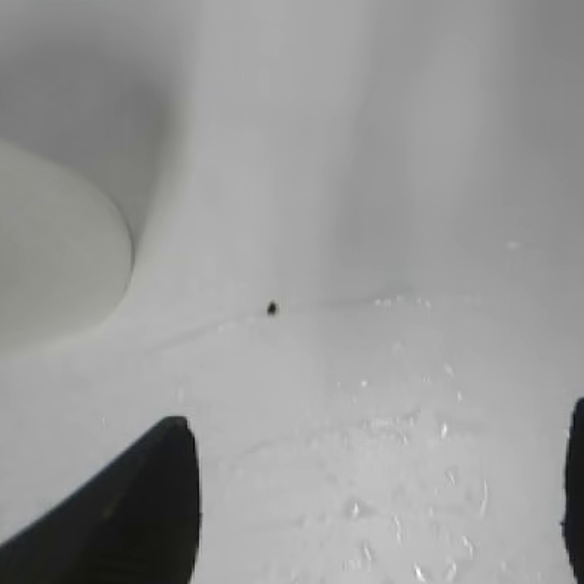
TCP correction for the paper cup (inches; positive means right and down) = -2.9, -0.8
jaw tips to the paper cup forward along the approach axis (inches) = 1.9
